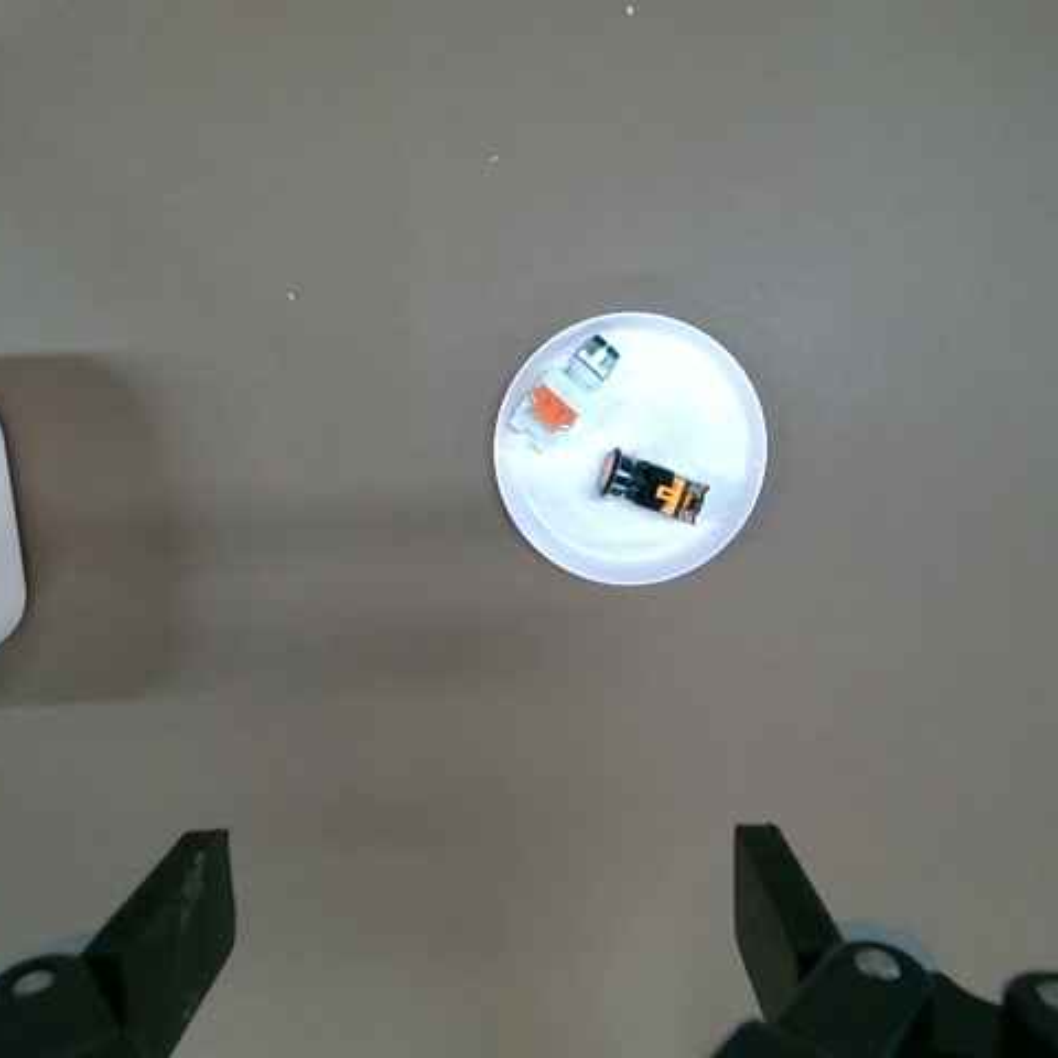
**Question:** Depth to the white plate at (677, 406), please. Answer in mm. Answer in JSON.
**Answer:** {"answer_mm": 588}

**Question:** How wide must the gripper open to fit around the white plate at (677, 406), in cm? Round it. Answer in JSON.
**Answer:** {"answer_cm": 19}

